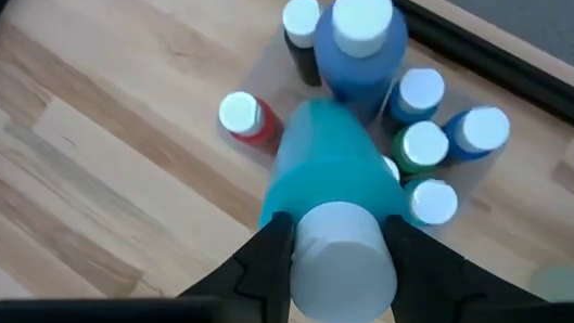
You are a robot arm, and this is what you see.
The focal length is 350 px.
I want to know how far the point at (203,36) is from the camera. ~35.6 cm
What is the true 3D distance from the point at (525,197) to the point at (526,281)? ~7.1 cm
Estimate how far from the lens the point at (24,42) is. ~39.0 cm
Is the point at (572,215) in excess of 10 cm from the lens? yes
